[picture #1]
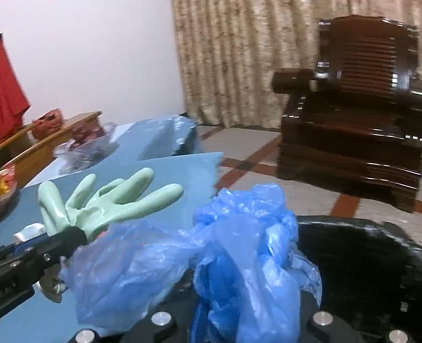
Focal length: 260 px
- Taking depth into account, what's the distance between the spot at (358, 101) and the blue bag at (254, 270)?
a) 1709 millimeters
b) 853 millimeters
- a) 1709 millimeters
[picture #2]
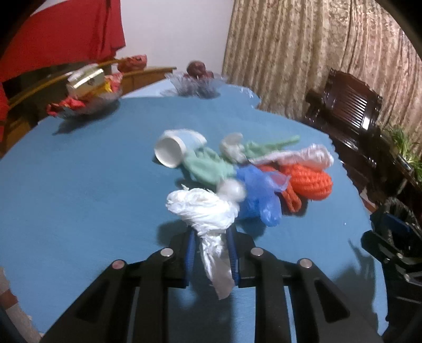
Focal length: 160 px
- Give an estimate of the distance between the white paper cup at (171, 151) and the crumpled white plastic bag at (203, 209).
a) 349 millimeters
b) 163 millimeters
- b) 163 millimeters
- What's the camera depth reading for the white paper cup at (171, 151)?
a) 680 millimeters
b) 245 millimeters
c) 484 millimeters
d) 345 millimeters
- b) 245 millimeters
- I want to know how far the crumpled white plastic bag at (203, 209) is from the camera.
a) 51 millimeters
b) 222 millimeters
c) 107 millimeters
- c) 107 millimeters
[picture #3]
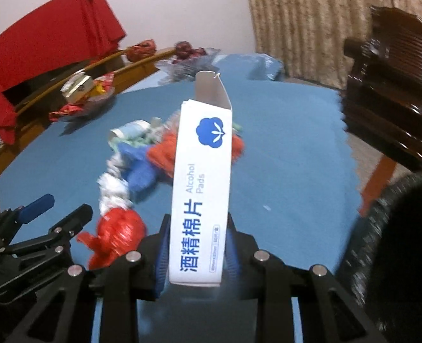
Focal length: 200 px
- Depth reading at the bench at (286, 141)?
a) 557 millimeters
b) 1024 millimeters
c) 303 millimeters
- c) 303 millimeters
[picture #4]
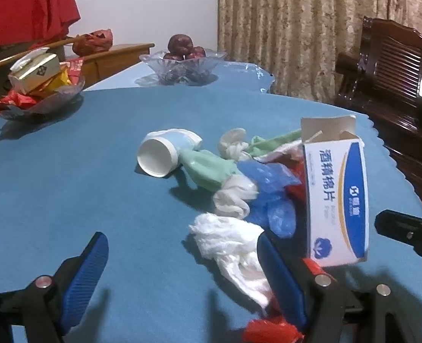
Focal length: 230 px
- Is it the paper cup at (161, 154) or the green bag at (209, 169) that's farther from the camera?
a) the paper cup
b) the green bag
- a) the paper cup
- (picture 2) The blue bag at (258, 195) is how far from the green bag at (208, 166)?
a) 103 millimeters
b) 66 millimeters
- b) 66 millimeters
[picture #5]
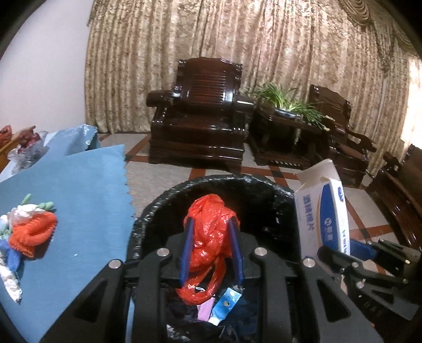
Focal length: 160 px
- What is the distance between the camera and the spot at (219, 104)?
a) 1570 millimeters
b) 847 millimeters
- a) 1570 millimeters
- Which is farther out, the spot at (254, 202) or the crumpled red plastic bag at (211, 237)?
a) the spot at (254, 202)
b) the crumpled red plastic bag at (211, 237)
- a) the spot at (254, 202)
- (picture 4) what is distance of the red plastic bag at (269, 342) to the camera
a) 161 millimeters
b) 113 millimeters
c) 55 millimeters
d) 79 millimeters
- b) 113 millimeters
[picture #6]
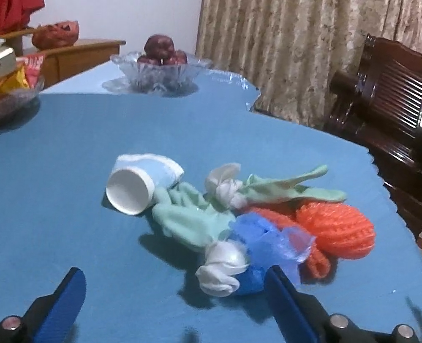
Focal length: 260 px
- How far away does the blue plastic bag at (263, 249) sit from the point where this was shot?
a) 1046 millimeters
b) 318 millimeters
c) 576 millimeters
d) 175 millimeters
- d) 175 millimeters
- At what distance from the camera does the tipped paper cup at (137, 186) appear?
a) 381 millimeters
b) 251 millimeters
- b) 251 millimeters
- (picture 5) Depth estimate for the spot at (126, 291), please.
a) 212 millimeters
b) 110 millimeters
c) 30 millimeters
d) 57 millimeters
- d) 57 millimeters
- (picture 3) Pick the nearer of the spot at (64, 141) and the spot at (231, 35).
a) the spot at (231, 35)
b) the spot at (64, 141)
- b) the spot at (64, 141)
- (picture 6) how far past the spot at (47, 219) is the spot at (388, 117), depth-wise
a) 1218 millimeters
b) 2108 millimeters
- a) 1218 millimeters
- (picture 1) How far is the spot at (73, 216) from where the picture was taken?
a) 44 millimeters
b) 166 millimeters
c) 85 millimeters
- b) 166 millimeters
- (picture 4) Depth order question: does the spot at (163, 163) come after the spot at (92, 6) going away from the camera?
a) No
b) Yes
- a) No
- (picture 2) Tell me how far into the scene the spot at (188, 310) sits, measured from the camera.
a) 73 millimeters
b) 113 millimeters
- b) 113 millimeters
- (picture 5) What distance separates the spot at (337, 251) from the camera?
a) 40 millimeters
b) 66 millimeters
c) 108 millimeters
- c) 108 millimeters
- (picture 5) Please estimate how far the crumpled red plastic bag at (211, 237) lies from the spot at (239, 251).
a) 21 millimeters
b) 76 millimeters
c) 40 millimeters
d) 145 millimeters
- c) 40 millimeters
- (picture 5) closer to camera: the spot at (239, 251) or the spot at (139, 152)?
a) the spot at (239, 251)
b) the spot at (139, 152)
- a) the spot at (239, 251)
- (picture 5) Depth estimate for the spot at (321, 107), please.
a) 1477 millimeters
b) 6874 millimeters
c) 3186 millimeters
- a) 1477 millimeters
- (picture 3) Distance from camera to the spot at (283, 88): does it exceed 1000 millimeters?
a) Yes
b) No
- b) No
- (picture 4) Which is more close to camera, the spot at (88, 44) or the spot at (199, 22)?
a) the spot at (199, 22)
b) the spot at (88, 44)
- b) the spot at (88, 44)
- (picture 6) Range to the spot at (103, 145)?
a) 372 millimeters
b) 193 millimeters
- a) 372 millimeters
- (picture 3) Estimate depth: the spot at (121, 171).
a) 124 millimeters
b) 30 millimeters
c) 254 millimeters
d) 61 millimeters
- c) 254 millimeters
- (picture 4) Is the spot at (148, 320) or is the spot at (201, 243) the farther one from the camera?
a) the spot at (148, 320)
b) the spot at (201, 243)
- b) the spot at (201, 243)
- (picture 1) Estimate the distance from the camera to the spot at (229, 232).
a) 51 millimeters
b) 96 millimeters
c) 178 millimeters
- b) 96 millimeters
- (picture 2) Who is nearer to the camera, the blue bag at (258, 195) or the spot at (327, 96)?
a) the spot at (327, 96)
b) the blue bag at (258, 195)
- b) the blue bag at (258, 195)
